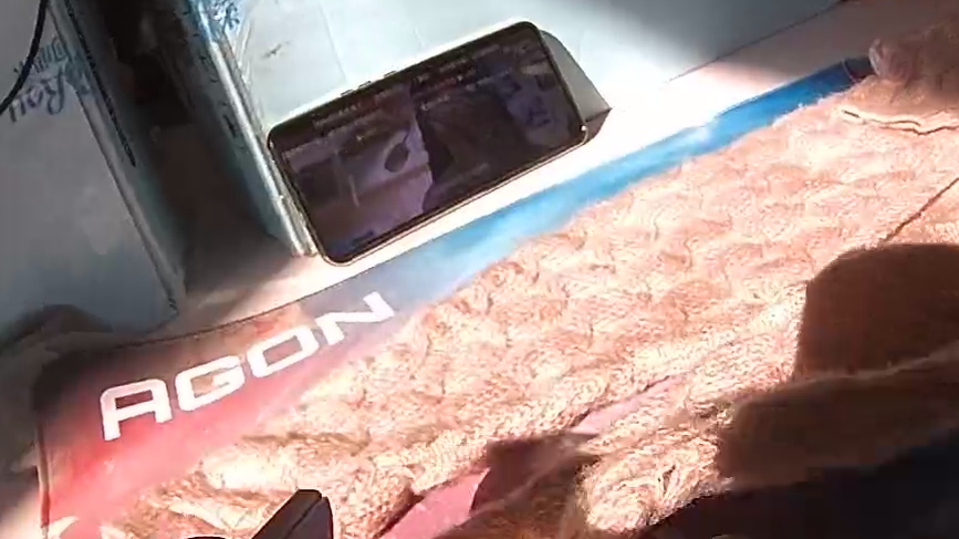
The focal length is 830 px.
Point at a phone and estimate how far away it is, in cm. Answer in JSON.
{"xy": [379, 159], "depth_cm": 40.6}
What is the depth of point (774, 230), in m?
0.275
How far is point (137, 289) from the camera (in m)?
0.402
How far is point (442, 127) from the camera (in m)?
0.419
